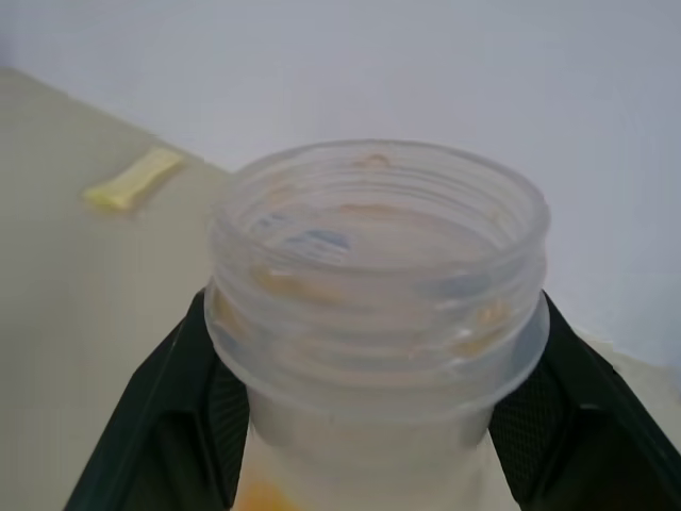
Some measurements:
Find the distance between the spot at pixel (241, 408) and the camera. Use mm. ~69 mm
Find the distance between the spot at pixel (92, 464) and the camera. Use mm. ~57 mm
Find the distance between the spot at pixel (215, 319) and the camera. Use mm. ~70 mm
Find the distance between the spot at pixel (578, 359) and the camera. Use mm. ~66 mm
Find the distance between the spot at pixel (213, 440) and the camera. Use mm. ~62 mm
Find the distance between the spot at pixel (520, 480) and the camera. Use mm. ~71 mm
